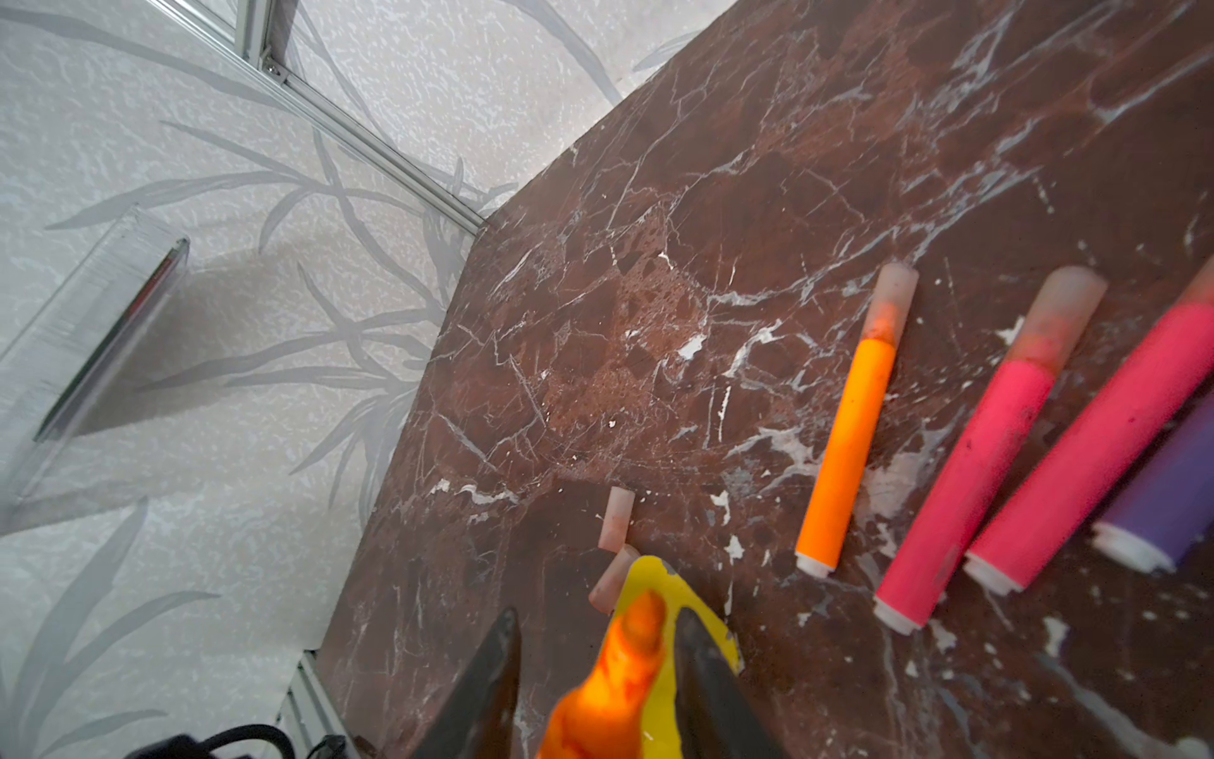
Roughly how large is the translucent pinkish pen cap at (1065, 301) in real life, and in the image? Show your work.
Real size ~ 3.6 cm
Edge pixels: (1032, 362), (1085, 267)
Size in pixels = sqrt((1085 - 1032)**2 + (362 - 267)**2) = 109 px
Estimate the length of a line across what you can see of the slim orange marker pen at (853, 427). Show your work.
Real size ~ 13.5 cm
Edge pixels: (811, 574), (901, 263)
Size in pixels = sqrt((901 - 811)**2 + (574 - 263)**2) = 324 px
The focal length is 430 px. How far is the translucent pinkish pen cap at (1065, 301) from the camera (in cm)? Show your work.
Distance = focal length * real size / size in pixels = 430 * 3.6 / 109 = 14.2 cm
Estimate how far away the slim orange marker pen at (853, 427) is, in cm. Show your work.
Distance = focal length * real size / size in pixels = 430 * 13.5 / 324 = 17.9 cm
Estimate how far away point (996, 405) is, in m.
0.15
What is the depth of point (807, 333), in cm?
23.0
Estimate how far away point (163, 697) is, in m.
0.52
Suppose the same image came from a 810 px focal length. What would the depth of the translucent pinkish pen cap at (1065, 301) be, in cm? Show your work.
Distance = focal length * real size / size in pixels = 810 * 3.6 / 109 = 26.8 cm
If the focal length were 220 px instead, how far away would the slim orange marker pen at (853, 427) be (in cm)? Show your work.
Distance = focal length * real size / size in pixels = 220 * 13.5 / 324 = 9.2 cm
